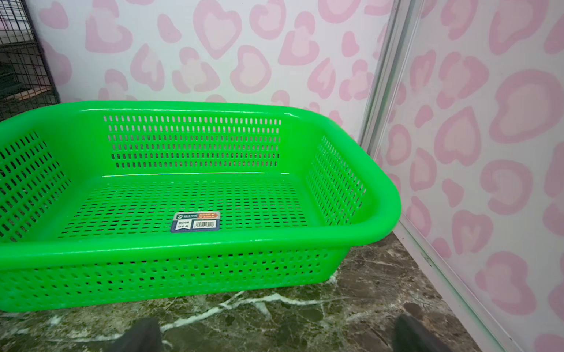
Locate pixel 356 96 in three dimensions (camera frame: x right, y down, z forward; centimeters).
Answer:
(14.6, -14.5, 50.0)

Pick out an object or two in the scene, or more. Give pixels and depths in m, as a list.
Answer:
- sticker (196, 222): 0.287 m

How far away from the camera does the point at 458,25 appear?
0.359 m

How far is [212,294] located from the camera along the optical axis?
222mm

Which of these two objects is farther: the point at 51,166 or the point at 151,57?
the point at 151,57

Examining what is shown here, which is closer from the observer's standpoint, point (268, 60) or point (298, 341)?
point (298, 341)

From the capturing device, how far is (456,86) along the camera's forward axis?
1.178 feet

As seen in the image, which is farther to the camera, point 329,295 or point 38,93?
point 38,93

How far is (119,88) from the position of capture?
1.356 ft

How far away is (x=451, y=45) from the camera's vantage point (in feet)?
1.206

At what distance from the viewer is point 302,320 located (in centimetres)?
21.1

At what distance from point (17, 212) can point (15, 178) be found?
0.031 meters

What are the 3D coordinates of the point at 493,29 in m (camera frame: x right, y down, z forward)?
(0.255, -0.164, 0.313)

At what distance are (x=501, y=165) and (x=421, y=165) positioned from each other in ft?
0.396

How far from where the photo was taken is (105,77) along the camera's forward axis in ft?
1.321

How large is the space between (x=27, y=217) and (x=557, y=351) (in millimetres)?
542

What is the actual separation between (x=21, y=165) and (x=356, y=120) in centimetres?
51.4

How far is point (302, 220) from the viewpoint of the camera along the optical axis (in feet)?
1.034
